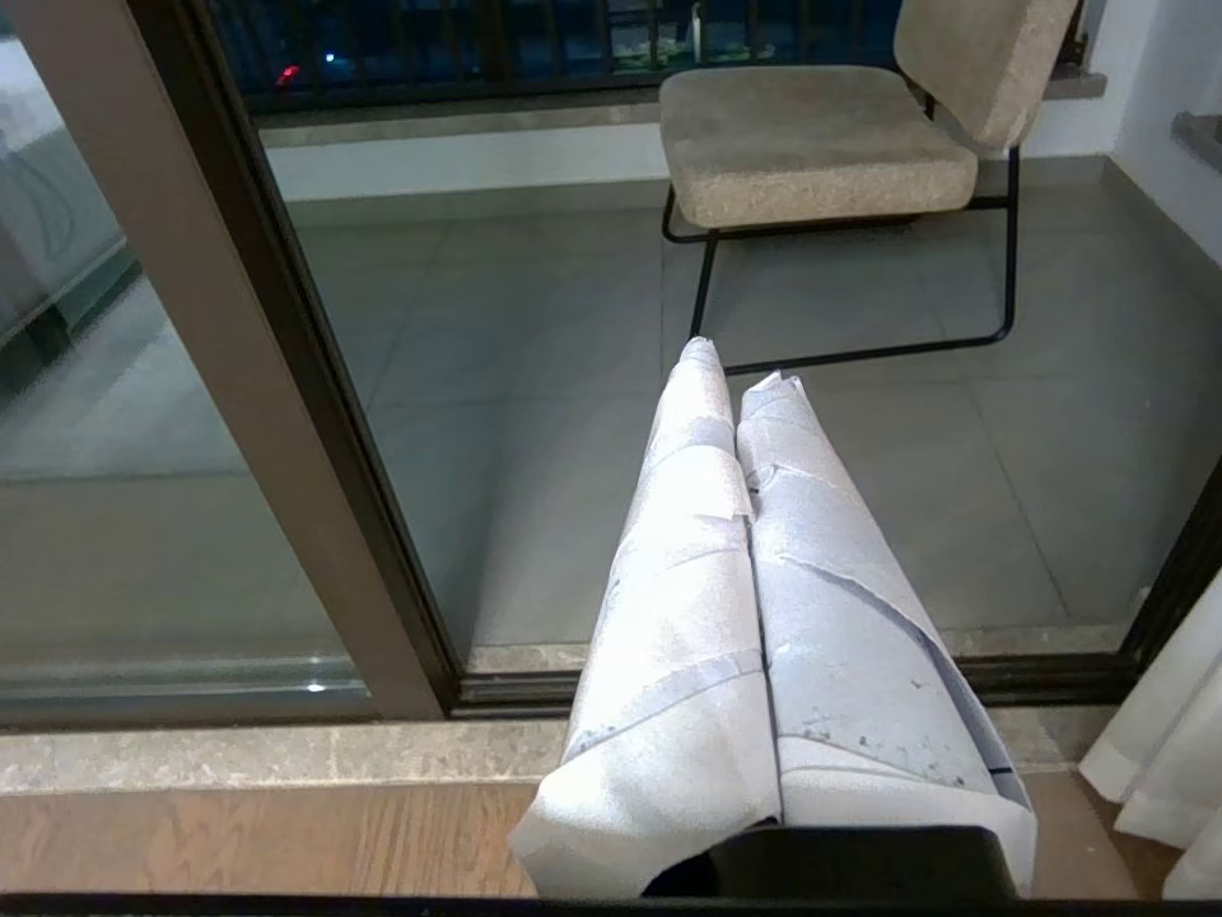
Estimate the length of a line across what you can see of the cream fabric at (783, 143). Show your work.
Physical span: about 52.5 cm
Edge pixels: (665, 152), (943, 131)
Span in the image = sqrt((943 - 665)^2 + (152 - 131)^2) = 279 px
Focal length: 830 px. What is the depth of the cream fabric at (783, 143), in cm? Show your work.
Depth = focal length * physical span / span in the image = 830 * 52.5 / 279 = 156.2 cm
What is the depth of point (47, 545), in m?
1.403
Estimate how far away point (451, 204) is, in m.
2.247
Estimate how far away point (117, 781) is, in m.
1.063
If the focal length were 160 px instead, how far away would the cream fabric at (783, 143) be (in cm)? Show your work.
Depth = focal length * physical span / span in the image = 160 * 52.5 / 279 = 30.1 cm
